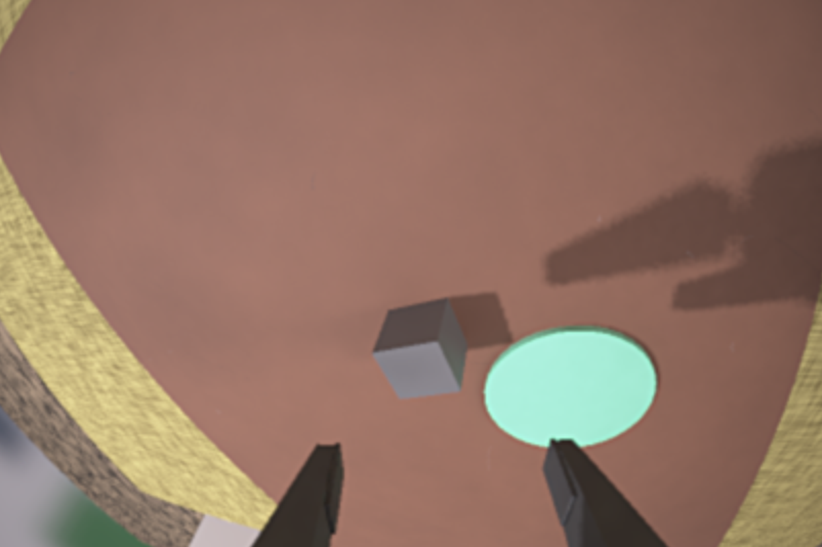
The end effector reaches the cube with its fingertips after moving 1cm to the left, 1cm up and 5cm forward.
The distance from the fingertips to the point at [609, 93] is 13cm.
With respect to the fingers, the point at [622, 421] is located on the right.
In the gripper's forward direction, the gap from the tips to the coaster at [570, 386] measures 7cm.
